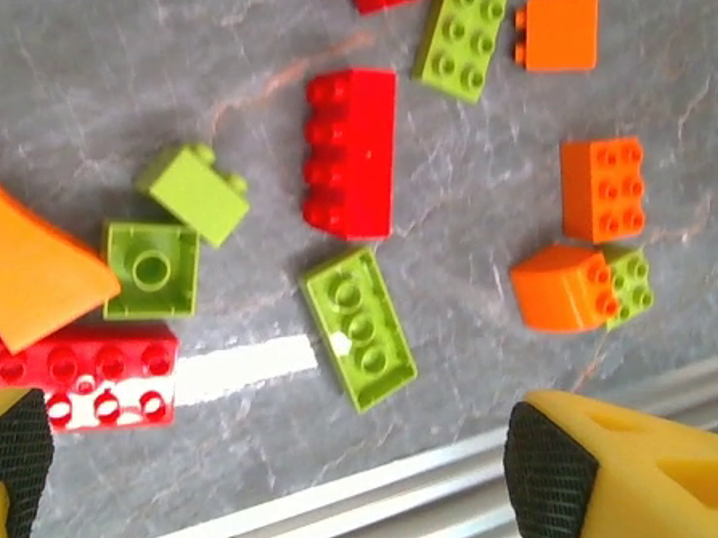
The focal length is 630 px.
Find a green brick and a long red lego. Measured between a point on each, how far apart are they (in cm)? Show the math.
Green brick: at (204, 198), depth ~ 21.3 cm
Long red lego: at (350, 126), depth ~ 23.3 cm
Gap in the image plane ~ 5.8 cm
Depth gap = 23.3 - 21.3 = 2.0 cm
Distance = sqrt(gap in the image plane**2 + depth gap**2) = sqrt(5.8**2 + 2.0**2) = 6.1 cm
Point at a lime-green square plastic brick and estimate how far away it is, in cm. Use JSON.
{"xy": [347, 294], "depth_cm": 26.3}
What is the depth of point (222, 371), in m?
0.25
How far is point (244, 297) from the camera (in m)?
0.25
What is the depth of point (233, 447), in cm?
25.7
